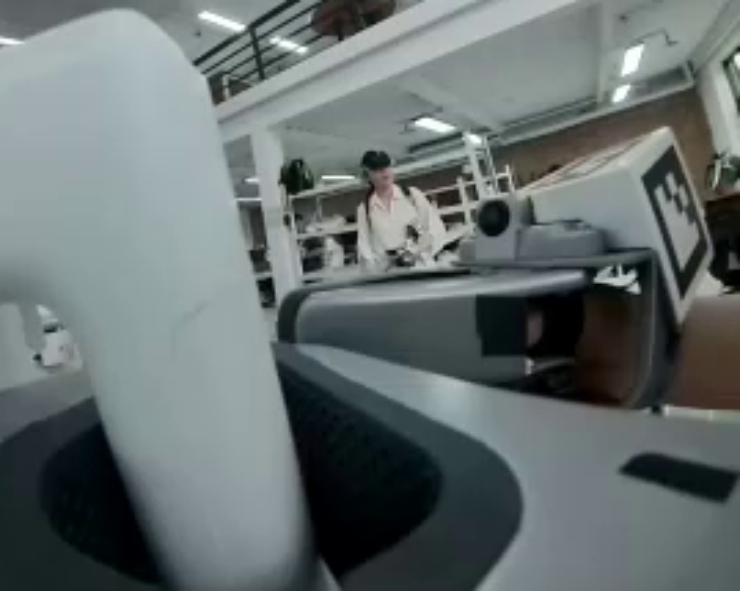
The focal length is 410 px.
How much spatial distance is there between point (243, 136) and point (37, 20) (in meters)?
4.295

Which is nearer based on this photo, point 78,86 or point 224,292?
point 78,86

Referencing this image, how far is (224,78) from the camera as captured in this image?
4.551 metres

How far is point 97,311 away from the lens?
61 millimetres

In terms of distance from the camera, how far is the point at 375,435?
0.274ft

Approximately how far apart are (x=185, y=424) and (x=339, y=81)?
4031 mm

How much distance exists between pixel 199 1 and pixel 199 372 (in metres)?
6.260

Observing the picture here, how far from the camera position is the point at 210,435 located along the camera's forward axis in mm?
74

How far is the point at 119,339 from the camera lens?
0.207ft

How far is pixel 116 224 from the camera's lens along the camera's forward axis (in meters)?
0.056

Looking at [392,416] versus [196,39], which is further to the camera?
[196,39]

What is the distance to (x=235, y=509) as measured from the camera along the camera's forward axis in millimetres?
79

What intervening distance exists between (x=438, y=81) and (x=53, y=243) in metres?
4.241

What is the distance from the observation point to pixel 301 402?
0.098 metres

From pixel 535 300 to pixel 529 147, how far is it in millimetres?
7323

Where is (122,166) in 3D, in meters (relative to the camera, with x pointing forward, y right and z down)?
(0.054, -0.038, -0.019)

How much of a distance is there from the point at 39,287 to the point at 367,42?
12.681 ft

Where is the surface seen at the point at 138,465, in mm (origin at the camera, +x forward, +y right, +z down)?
(73, -41, 36)

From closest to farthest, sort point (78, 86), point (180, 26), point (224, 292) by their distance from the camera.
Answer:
1. point (78, 86)
2. point (224, 292)
3. point (180, 26)

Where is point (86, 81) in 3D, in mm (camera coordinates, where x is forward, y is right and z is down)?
(48, -43, -32)

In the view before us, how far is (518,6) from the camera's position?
274.3 centimetres

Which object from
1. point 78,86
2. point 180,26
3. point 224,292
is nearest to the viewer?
point 78,86
